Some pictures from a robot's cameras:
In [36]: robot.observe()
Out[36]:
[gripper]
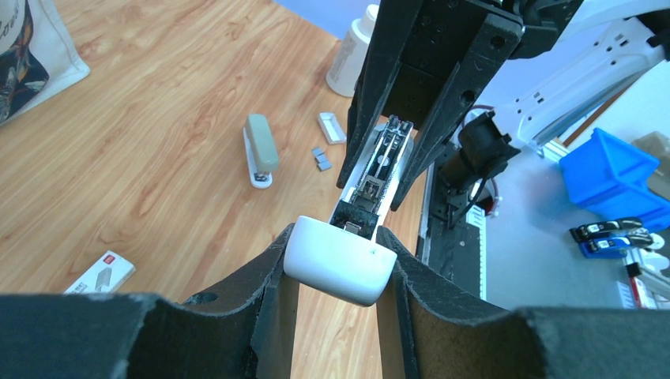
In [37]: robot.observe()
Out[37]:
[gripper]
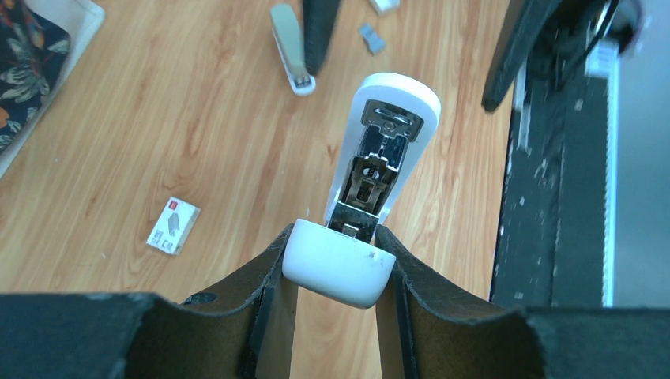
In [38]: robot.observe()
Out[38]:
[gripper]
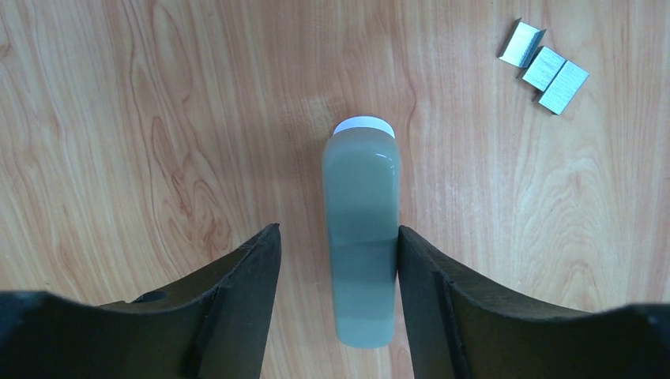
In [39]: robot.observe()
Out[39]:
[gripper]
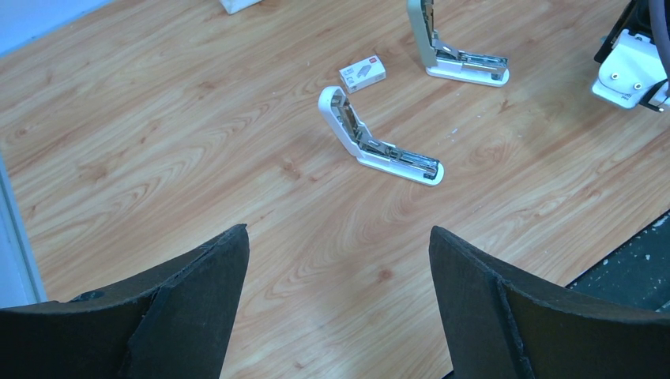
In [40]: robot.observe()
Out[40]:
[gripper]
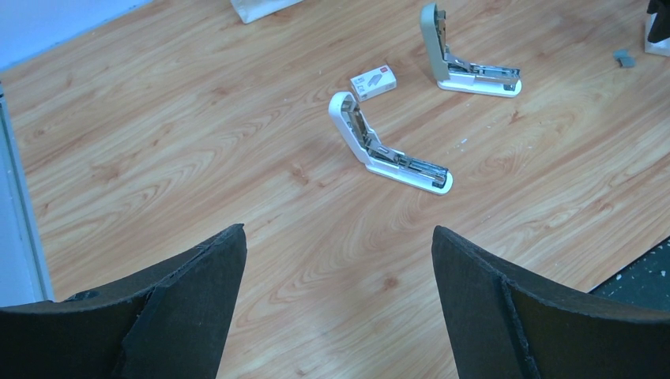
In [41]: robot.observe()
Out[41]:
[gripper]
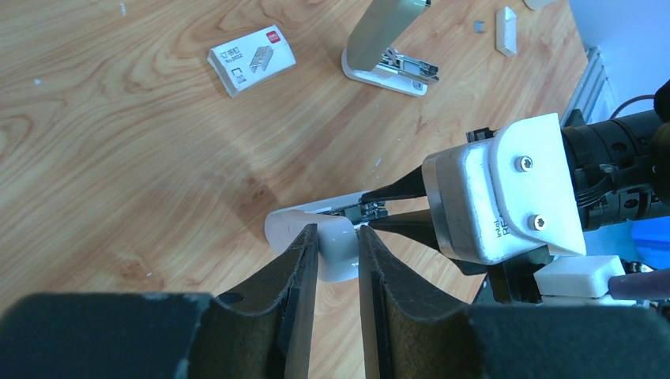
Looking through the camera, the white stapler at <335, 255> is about 13.6 cm away.
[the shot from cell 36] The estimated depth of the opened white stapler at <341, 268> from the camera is 10.4 cm.
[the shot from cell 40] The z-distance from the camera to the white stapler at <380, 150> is 38.4 cm.
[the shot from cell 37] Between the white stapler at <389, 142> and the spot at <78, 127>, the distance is 42.3 cm.
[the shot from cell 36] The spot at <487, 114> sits 53.1 cm from the camera.
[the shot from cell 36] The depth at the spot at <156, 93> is 48.5 cm.
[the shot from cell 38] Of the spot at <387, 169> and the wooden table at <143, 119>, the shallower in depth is the spot at <387, 169>.
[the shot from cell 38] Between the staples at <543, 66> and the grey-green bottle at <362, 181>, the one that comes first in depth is the grey-green bottle.
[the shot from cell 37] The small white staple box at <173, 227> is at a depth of 35.0 cm.
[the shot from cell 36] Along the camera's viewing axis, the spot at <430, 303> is 7.0 cm out.
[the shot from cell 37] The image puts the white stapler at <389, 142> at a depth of 11.9 cm.
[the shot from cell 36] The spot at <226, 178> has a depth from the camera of 46.0 cm.
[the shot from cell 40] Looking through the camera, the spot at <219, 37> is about 52.4 cm away.
